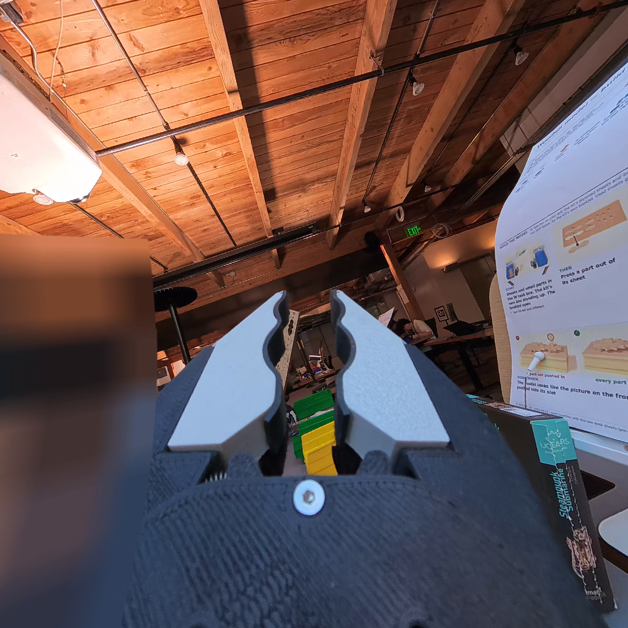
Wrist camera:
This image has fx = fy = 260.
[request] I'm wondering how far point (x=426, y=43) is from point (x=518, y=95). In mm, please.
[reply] Roughly 1969 mm in a straight line.
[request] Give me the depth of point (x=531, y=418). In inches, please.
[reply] Roughly 11.2 in from the viewpoint.
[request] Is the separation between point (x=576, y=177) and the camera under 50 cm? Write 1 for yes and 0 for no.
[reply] 1
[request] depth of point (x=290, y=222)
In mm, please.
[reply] Roughly 4695 mm from the viewpoint.
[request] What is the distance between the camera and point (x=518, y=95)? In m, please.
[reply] Point (x=518, y=95) sits about 3.531 m away.
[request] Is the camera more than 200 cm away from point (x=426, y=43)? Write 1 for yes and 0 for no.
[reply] 1
